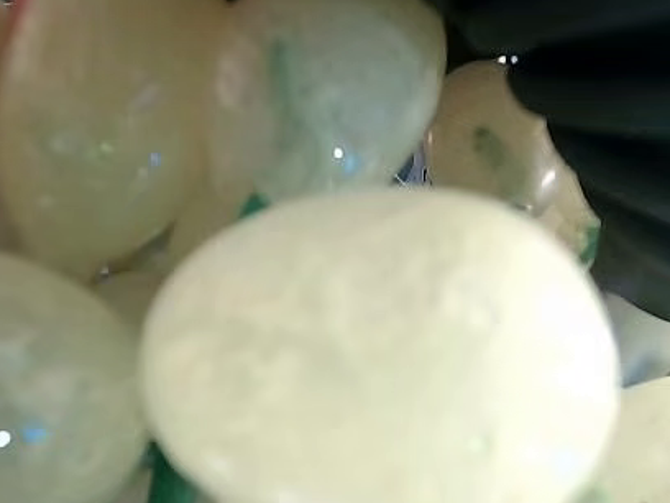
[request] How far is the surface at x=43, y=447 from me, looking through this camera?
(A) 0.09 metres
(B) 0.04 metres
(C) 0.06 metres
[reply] C
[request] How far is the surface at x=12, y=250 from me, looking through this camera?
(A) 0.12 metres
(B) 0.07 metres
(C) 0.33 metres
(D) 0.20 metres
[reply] B
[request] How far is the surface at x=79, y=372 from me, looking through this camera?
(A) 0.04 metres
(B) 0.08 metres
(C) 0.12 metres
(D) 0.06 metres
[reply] D
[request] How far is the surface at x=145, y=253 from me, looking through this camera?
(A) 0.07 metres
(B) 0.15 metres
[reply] A
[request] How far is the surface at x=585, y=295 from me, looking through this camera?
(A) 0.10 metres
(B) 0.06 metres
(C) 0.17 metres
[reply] B
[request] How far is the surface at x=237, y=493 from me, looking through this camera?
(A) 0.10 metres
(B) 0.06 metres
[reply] B
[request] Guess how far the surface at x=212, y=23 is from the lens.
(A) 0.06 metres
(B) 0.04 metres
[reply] A
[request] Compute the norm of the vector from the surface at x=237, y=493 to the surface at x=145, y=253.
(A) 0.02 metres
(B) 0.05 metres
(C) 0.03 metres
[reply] C
